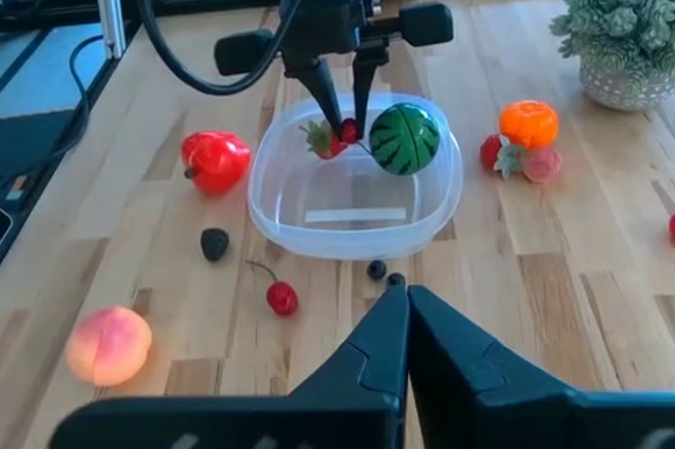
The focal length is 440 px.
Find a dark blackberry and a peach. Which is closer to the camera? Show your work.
Dark blackberry: at (215, 244), depth ~ 36.9 cm
Peach: at (108, 343), depth ~ 29.3 cm
Depths: 29.3 < 36.9
Closer: peach
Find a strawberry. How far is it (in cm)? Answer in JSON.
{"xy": [494, 154], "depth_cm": 40.9}
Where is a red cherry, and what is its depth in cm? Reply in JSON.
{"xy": [282, 298], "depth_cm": 33.2}
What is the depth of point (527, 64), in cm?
52.9
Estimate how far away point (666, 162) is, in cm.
41.0
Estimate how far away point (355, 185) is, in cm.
41.9
